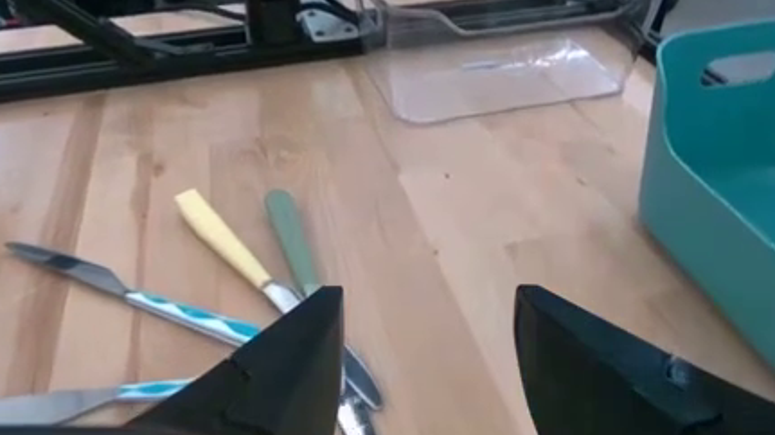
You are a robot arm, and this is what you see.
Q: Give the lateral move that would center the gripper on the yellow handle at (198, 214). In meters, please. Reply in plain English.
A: Measured sideways from the fingers, the position of the yellow handle at (198, 214) is 0.129 meters to the left.
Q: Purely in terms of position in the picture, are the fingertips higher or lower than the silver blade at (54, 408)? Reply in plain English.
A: In the picture, the fingertips appear higher than the silver blade at (54, 408).
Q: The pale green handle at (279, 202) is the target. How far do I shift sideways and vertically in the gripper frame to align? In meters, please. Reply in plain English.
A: The in-plane displacement from the gripper axis to the pale green handle at (279, 202) amounts to 0.076 meters to the left and 0.086 meters down.
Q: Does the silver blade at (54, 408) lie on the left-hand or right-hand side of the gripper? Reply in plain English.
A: In this image, the silver blade at (54, 408) sits on the gripper's left.
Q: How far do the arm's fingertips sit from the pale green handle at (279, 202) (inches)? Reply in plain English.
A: From the fingertips, the distance to the pale green handle at (279, 202) comes to 12.3 inches.
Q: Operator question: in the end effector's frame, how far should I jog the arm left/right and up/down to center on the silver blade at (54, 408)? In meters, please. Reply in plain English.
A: To center the silver blade at (54, 408) on the tool axis, the gripper moves 0.172 meters to the left and 0.143 meters down.
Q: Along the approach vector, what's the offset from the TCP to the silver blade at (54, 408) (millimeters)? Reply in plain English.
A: Along where the gripper points, the separation between its tips and the silver blade at (54, 408) is 142 millimeters.
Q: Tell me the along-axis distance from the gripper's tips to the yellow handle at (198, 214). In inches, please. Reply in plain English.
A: The fingertips would draw even with the yellow handle at (198, 214) after a forward move of 10.7 inches.
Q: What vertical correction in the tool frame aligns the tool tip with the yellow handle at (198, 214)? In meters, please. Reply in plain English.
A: The gripper's vertical error to the yellow handle at (198, 214), expressed in its own frame, is 0.088 meters down.
